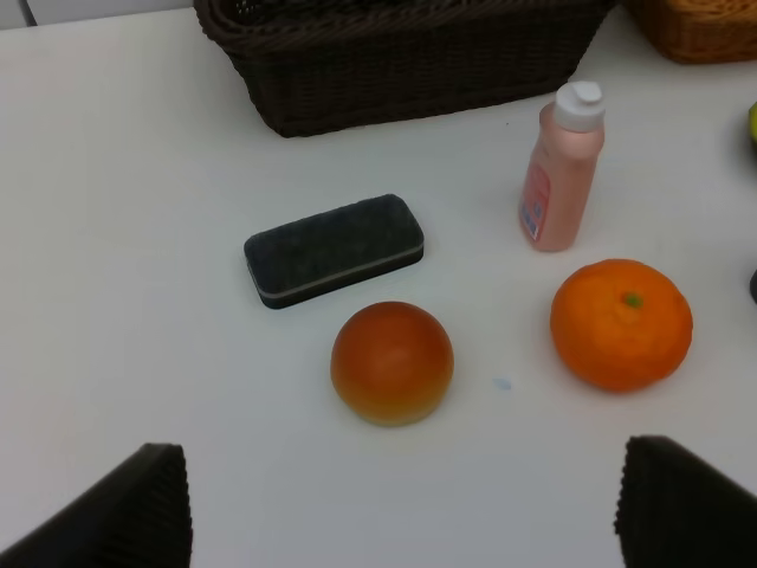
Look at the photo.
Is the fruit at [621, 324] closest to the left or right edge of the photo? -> right
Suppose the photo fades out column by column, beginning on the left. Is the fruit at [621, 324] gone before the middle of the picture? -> no
